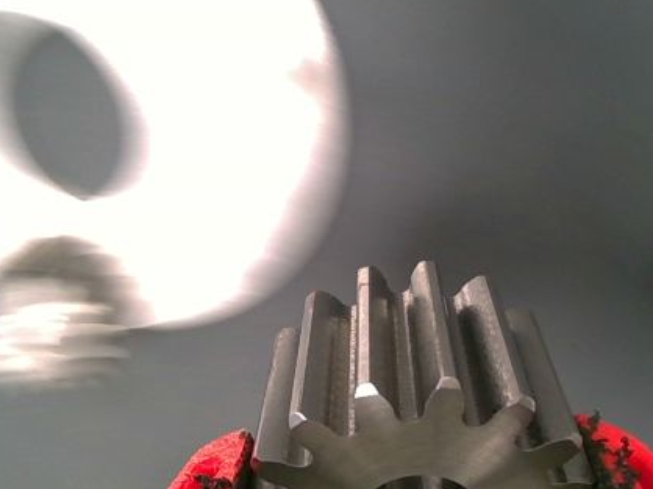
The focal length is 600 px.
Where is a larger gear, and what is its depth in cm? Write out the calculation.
Location: (419, 453)
Edges: (259, 428), (578, 438)
Size in pixels = √((578 − 259)² + (438 − 428)²) = 319 px
Actual size ≈ 4.3 cm
Distance from the camera = focal length × actual size ÷ size in pixels = 600 × 4.3 ÷ 319 = 8.1 cm
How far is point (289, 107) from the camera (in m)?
0.161
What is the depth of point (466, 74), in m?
0.161
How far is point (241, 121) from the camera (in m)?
0.163
